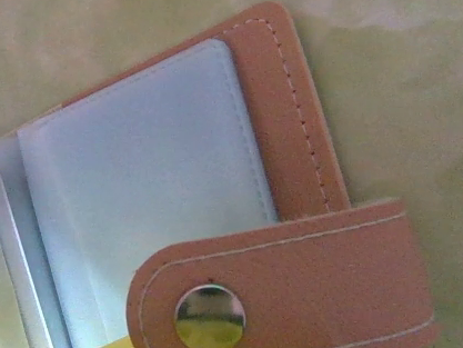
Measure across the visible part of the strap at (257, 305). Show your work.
Physical size ≈ 4.1 cm
Edges: (129, 332), (424, 271)
Size in pixels = √((424 − 129)² + (332 − 271)²) = 301 px
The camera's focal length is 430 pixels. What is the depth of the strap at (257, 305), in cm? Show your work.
Depth = focal length × physical size ÷ size in pixels = 430 × 4.1 ÷ 301 = 5.9 cm
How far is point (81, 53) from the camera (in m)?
0.11
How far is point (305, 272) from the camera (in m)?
0.06
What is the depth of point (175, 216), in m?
0.09
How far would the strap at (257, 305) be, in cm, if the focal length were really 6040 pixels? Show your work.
Depth = focal length × physical size ÷ size in pixels = 6040 × 4.1 ÷ 301 = 82.3 cm
